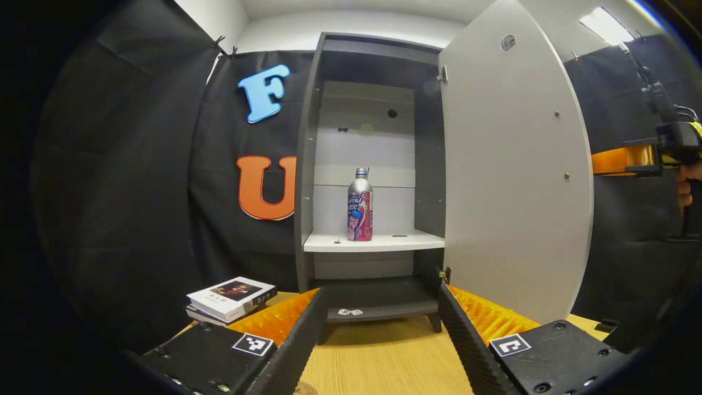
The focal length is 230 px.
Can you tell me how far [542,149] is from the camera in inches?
9.07

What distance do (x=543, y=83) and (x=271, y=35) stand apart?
1.57m

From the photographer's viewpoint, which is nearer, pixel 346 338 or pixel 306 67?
pixel 346 338

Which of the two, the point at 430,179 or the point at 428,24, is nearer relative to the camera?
the point at 430,179

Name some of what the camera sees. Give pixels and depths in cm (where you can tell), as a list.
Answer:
- pink label (360, 205): 52.2 cm
- white shelf (399, 242): 48.9 cm
- small round coaster (304, 393)
- grey cabinet (306, 166)

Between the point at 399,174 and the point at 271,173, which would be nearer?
the point at 399,174

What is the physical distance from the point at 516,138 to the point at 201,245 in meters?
1.14

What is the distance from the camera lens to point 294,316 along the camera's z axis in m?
0.11

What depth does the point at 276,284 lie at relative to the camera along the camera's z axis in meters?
0.85

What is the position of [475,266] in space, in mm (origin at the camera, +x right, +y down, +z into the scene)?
(237, 158, 382)

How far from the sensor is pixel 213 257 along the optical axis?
0.84 metres

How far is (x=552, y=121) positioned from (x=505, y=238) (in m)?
0.23

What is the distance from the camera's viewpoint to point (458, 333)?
9.4 centimetres

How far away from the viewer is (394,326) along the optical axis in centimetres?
58.5

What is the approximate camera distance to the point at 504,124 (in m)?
0.31

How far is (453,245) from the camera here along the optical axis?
0.46 meters

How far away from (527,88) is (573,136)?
127 millimetres

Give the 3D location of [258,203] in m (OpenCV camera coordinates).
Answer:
(-0.370, 0.028, 0.861)
